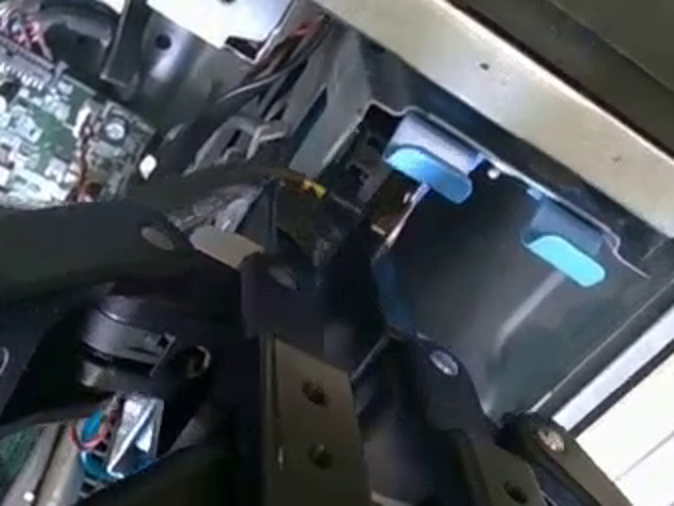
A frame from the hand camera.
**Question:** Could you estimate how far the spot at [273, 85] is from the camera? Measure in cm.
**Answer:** Close to 19.6 cm.

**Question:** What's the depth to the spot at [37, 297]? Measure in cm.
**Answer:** It's about 8.6 cm away.

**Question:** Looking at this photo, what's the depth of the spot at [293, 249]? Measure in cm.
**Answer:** Its depth is about 13.0 cm.

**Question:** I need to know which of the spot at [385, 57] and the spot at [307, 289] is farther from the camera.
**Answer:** The spot at [385, 57] is deeper.

